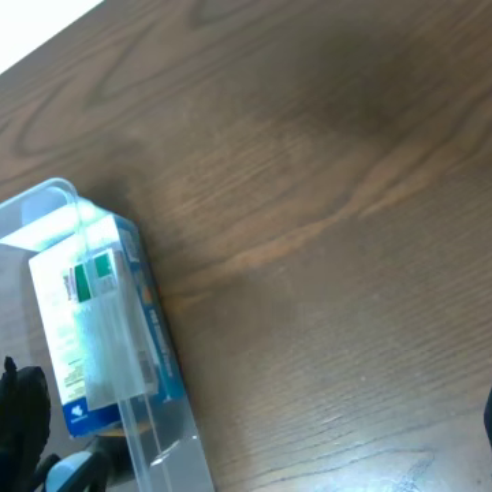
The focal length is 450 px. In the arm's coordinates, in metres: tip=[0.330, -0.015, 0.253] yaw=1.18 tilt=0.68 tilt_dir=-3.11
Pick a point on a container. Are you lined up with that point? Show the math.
Container: at (44, 219)
Where the gripper would land if lowered vertically: (377, 348)
Offset right in the picture ~ -0.262 m
Offset up in the picture ~ 0.104 m
Picture right, in the arm's axes = (cos(yaw), sin(yaw)) = (cos(1.18), sin(1.18)) = (0.381, 0.925)
Picture up, in the arm's axes = (-sin(yaw), cos(yaw)) = (-0.925, 0.381)
Move = offset right * picture right + offset up * picture up = -0.262 * (0.381, 0.925) + 0.104 * (-0.925, 0.381) = (-0.196, -0.203) m
Goal = tip + move = (0.330, -0.015) + (-0.196, -0.203) = (0.134, -0.218) m
Length of the move = sqrt((-0.196)**2 + (-0.203)**2) = 0.282 m
Lined up (within 0.02 m)? 0.282 >= 0.02, so no
